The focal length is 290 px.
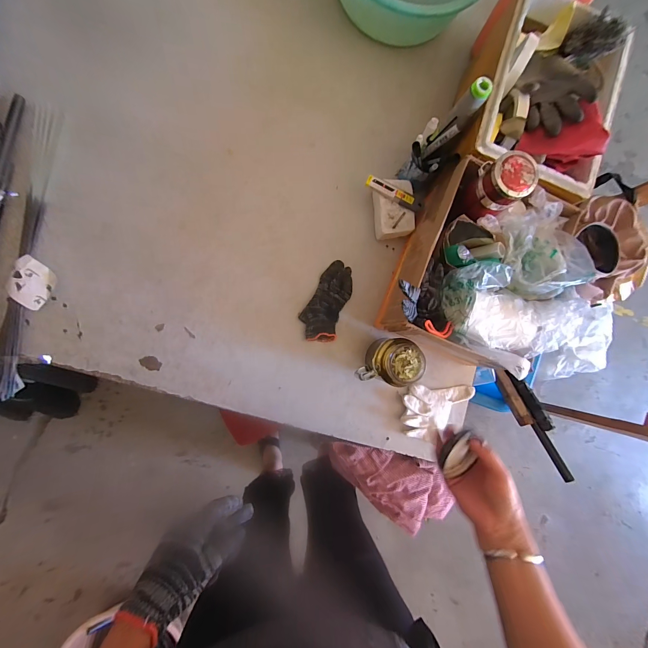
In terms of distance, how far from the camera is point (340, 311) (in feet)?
2.011

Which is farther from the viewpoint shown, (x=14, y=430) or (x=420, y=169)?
(x=14, y=430)

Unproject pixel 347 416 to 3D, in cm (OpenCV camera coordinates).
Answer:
(4.9, 19.3, 60.7)

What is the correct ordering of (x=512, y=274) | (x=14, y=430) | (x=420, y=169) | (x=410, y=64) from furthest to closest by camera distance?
1. (x=14, y=430)
2. (x=410, y=64)
3. (x=420, y=169)
4. (x=512, y=274)

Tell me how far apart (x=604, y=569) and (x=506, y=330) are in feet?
4.987

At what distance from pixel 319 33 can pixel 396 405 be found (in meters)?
0.819

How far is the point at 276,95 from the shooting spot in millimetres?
600

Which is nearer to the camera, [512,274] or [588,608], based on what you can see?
[512,274]

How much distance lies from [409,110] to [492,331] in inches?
20.77

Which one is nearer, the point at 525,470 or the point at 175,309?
the point at 175,309

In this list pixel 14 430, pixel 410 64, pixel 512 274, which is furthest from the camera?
pixel 14 430

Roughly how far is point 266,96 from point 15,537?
5.225ft

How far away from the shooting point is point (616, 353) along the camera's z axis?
136.3cm

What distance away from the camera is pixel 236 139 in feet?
1.949

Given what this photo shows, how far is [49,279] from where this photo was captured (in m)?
0.541

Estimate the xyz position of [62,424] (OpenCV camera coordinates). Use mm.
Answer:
(-943, 360, 1054)

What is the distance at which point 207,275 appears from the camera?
593mm

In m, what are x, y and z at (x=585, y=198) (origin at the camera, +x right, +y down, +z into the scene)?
(0.440, -0.212, 0.493)

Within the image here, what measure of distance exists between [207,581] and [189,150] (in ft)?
2.326

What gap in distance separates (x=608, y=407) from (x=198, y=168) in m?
1.796

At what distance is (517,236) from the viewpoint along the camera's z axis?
474 mm

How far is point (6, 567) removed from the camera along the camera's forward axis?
3.312 feet

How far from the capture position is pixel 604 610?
4.053ft
